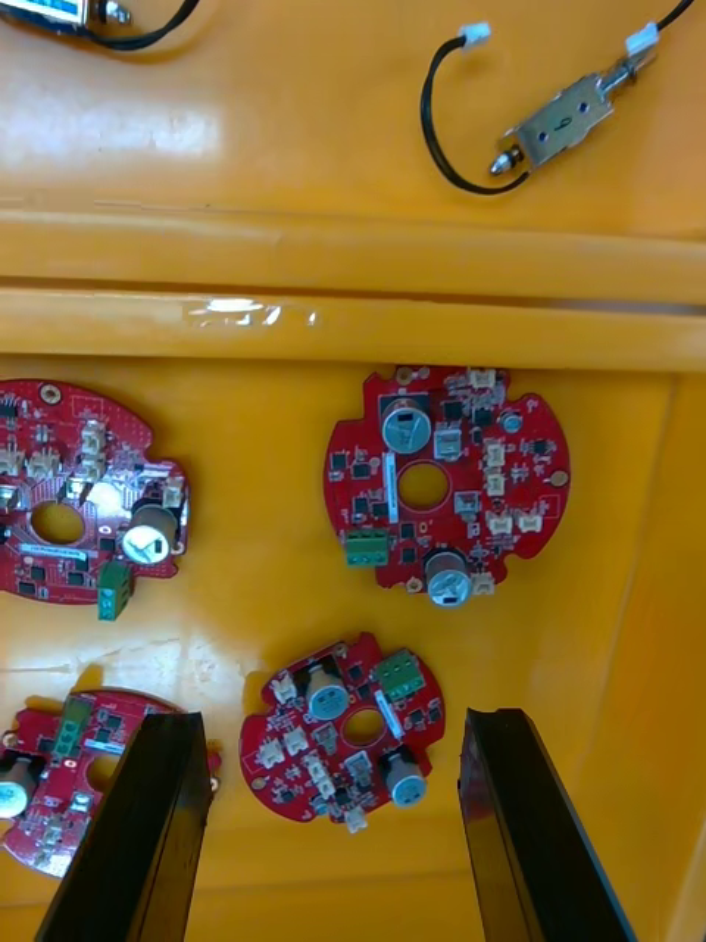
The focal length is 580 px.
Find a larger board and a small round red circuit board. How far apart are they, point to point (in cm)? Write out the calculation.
Larger board: pixel (447, 480), depth ~ 21.8 cm
Small round red circuit board: pixel (341, 727), depth ~ 24.6 cm
Offset in the image plane ~ 11.4 cm
Depth offset = 24.6 - 21.8 = 2.8 cm
Distance = sqrt(offset in the image plane**2 + depth offset**2) = sqrt(11.4**2 + 2.8**2) = 11.7 cm
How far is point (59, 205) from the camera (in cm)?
18.0
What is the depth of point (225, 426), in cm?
20.8
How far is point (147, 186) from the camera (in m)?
0.18
